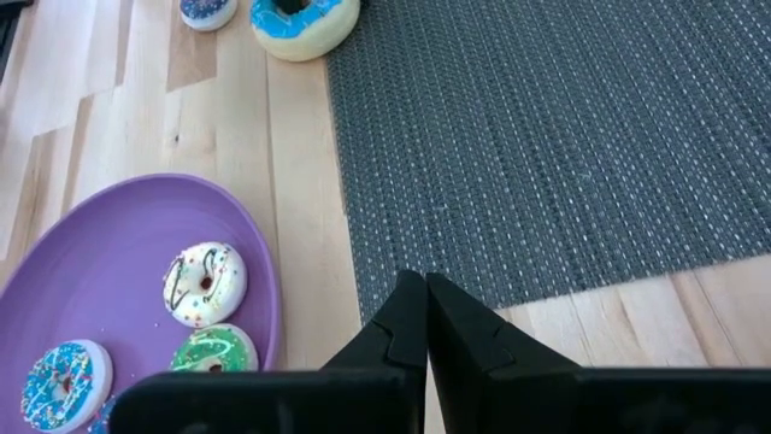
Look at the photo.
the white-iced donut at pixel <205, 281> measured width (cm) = 4.6
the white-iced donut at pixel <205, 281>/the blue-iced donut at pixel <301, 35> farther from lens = blue-iced donut
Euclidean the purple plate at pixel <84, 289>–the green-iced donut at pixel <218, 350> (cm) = 12.1
